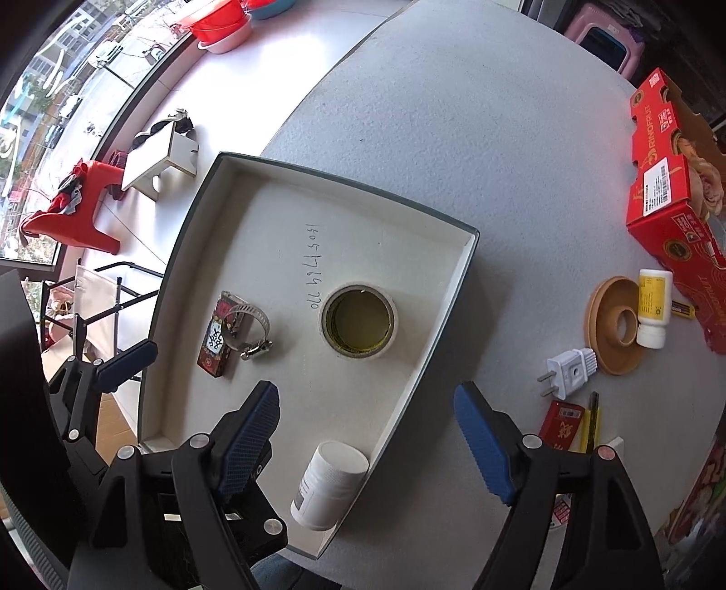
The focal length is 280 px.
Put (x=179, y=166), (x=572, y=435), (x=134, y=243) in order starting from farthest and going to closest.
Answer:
(x=134, y=243), (x=179, y=166), (x=572, y=435)

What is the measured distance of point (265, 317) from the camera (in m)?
0.19

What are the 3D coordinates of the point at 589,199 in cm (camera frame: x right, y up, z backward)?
(19.4, 9.6, -17.1)

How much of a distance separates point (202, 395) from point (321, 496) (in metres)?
0.13

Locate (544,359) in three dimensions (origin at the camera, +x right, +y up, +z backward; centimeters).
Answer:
(13.4, -3.7, -17.8)

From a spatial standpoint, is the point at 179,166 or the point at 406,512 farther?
the point at 179,166

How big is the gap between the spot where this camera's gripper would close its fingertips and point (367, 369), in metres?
0.06

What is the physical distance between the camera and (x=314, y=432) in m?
0.19

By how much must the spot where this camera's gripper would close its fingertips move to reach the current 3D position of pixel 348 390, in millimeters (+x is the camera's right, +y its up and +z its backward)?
(-13, -20, -61)

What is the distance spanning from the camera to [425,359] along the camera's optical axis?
6.18 inches

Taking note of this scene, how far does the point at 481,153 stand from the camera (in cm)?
18.6

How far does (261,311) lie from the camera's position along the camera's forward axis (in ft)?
0.64

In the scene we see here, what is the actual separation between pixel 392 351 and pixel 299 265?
0.09m

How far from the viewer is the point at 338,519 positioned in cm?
16.1

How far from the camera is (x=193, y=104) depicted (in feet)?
2.74

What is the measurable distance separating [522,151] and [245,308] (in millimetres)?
254

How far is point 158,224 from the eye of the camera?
32.61 inches

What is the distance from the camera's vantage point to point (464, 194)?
0.19 m

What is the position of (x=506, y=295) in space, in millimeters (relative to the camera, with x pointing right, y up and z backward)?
(100, 11, -183)

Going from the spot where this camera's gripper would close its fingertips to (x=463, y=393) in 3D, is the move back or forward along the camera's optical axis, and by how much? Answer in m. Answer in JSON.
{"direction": "back", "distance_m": 0.029}

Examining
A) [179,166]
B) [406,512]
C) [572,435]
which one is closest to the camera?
[572,435]

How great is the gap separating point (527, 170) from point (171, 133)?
1.04 metres

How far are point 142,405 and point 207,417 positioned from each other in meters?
0.07

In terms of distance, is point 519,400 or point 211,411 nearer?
point 519,400

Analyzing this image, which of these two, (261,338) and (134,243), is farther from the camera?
(134,243)

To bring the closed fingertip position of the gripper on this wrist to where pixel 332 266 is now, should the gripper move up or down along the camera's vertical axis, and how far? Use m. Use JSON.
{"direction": "up", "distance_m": 0.067}

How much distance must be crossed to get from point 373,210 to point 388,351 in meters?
0.10
